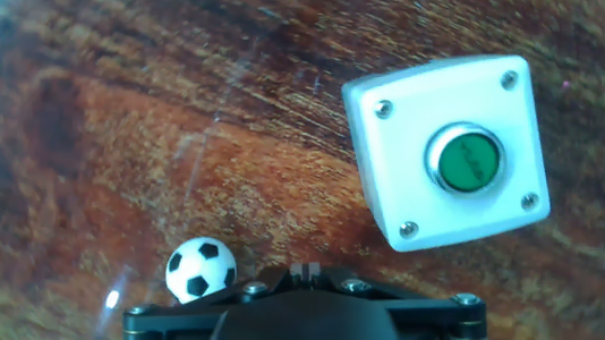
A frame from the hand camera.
If I want a cropped picture showing the soccer ball without the green button at <470, 154>, should I cut from the left or right side?
Options: right | left
right
Drag the soccer ball horizontally toward the nearest side edge of the frame. Which of its sides is at the back, right or left?
Options: left | right
right
In pixel coordinates where y counts downward from the top row, which of the soccer ball or the green button at <470, 154> has the smaller y value?
Options: the green button | the soccer ball
the green button
